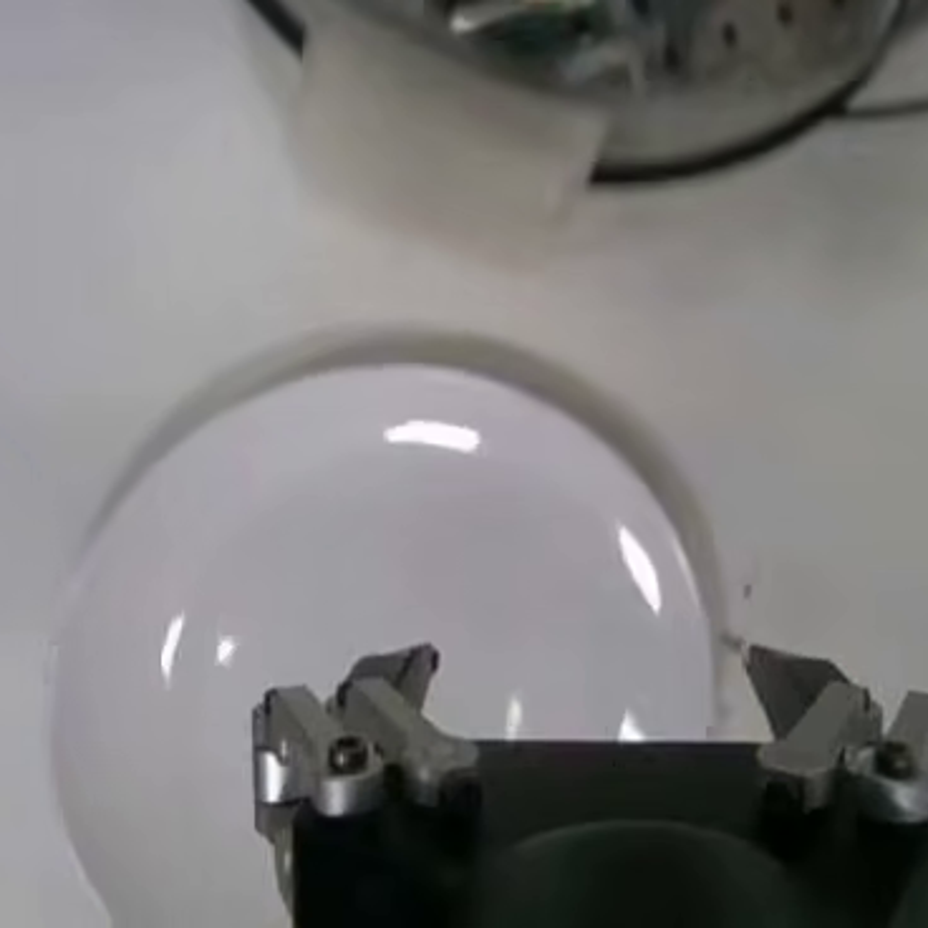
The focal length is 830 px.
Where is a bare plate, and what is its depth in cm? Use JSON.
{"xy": [369, 581], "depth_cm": 41.1}
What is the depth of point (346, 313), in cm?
41.5
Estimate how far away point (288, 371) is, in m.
0.410
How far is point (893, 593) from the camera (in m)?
0.472
